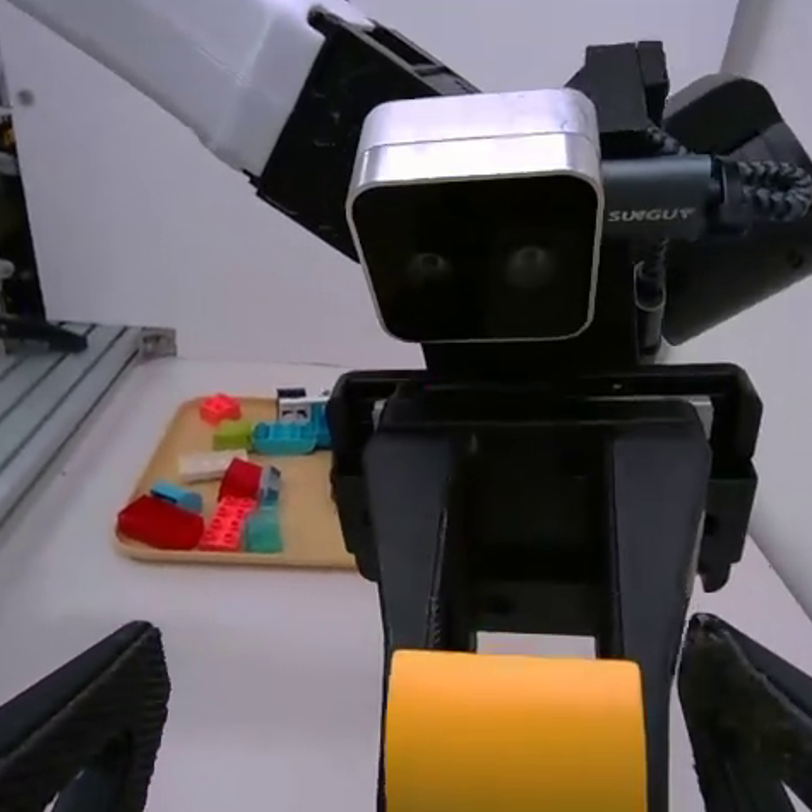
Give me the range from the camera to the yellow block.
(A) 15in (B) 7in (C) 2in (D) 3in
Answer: (D)
